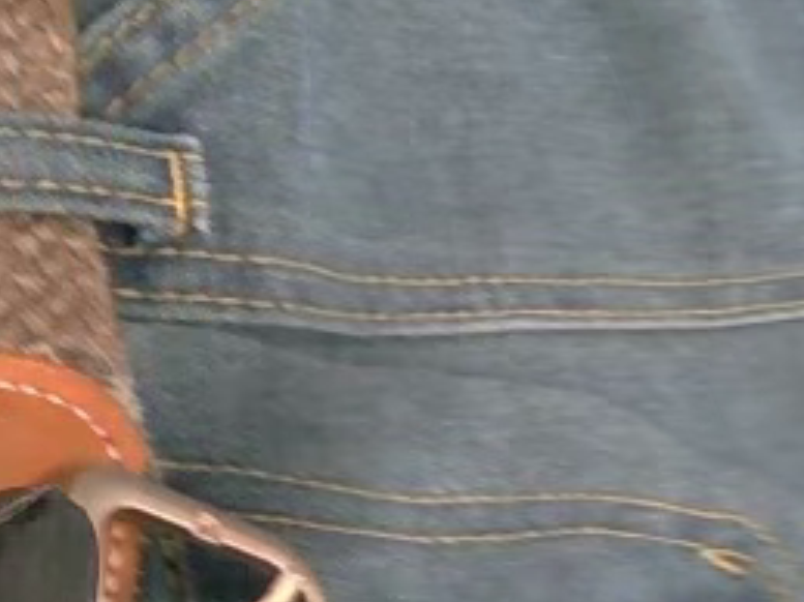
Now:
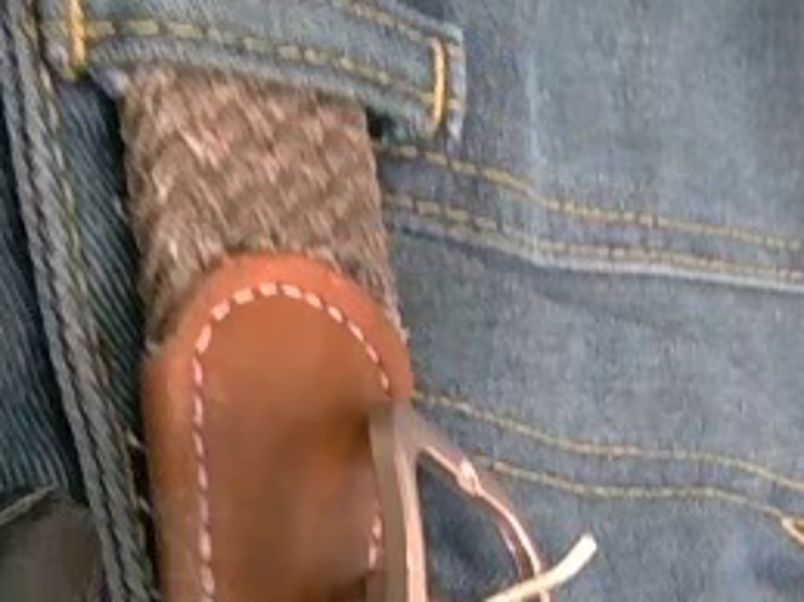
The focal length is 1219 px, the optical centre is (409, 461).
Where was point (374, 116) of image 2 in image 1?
[106, 225]
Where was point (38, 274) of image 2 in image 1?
out of view
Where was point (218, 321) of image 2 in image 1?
out of view
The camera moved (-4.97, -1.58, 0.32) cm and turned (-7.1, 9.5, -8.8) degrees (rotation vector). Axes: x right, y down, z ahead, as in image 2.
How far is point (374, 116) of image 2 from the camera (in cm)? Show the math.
Same point in image 1: (106, 225)
Lens distortion: small
Without the rotation = (106, 225) rotated by (7.1, -9.5, 8.8) degrees = (-78, -19)
Parallax in x = -78 - 374 = -452 px
Pixels from centre = -78 - 409 = -487 px
Depth = (focal length * move right - pixels from centre * move ahead) / parallax = (1219 * (-4.97) - (-487) * 0.32) / (-452) = (-6058.43 - (-155.84)) / (-452) = -5902.59 / (-452) = 13.1 cm
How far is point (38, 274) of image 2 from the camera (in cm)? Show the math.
Same point in image 1: out of view, so can't triangulate
Depth ≈ 10.6 cm
